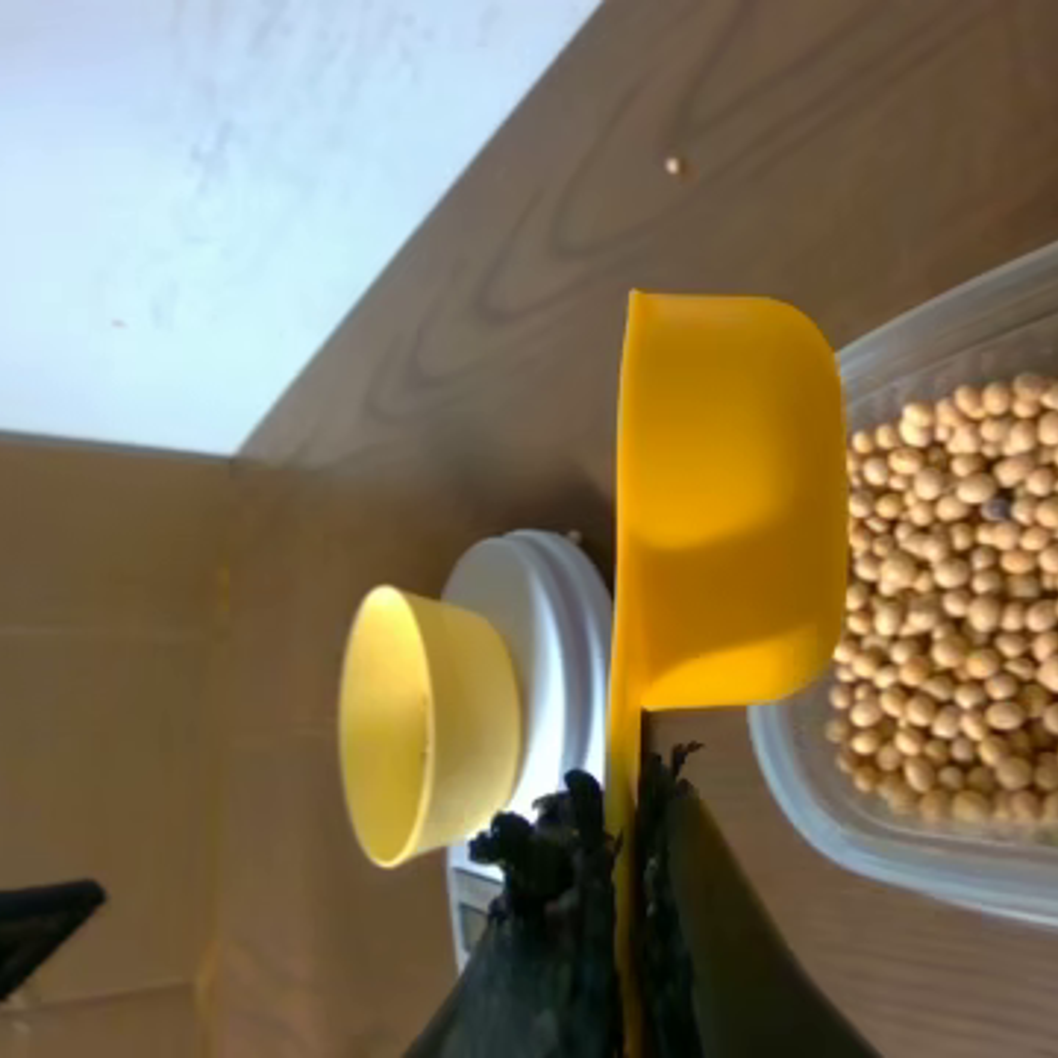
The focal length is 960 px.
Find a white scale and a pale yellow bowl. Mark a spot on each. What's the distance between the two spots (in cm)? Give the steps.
White scale: pixel (524, 577), depth ≈ 41.2 cm
Pale yellow bowl: pixel (433, 695), depth ≈ 37.0 cm
Gap in the image plane ≈ 5.4 cm
Depth gap = 41.2 - 37.0 = 4.2 cm
Distance = √(gap in the image plane² + depth gap²) = √(5.4² + 4.2²) = 6.8 cm
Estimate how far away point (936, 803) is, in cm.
20.5
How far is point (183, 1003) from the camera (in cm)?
104.4
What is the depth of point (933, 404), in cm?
21.9
